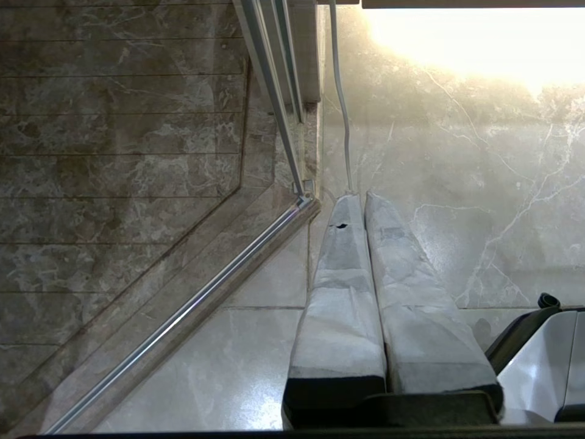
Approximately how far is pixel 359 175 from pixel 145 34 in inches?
17.04

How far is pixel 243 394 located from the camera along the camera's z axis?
539 millimetres

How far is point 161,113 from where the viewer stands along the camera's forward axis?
2.133 ft

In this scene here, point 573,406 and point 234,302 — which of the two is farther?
point 234,302

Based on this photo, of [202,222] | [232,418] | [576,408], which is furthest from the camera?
[202,222]

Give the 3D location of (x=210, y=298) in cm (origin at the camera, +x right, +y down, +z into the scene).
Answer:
(-11.2, 10.7, 55.0)

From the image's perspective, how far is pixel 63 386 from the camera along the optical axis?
1.779 ft

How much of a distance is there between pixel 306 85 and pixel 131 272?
1.183ft

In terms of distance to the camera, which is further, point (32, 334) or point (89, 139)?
point (89, 139)

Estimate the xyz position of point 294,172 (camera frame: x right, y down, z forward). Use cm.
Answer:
(0.2, -6.3, 53.3)

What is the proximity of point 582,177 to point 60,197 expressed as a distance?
784 millimetres

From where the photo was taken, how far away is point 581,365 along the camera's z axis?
322mm

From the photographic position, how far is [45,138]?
0.646m

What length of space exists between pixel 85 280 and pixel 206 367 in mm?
210

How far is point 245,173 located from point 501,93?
1.413 ft

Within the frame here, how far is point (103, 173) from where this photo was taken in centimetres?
62.3

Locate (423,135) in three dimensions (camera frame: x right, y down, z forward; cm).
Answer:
(20.6, -13.5, 61.8)

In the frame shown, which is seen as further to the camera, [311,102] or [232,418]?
[311,102]

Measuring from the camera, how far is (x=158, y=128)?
642 mm

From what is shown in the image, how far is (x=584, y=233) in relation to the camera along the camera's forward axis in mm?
548

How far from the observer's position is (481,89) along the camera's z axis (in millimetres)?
624

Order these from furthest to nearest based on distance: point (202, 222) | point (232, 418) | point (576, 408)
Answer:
point (202, 222) > point (232, 418) > point (576, 408)

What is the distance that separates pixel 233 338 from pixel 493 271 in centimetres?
38.2
